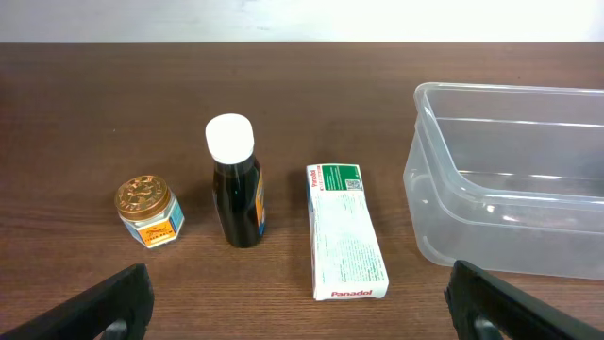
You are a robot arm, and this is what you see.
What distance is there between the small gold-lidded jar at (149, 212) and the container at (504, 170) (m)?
0.344 m.
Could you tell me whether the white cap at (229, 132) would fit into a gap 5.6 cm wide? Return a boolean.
True
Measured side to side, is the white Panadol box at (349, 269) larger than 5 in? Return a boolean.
False
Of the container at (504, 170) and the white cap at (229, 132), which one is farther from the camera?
The container.
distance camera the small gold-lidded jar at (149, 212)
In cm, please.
22.9 cm.
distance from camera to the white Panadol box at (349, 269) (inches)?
8.6 in.
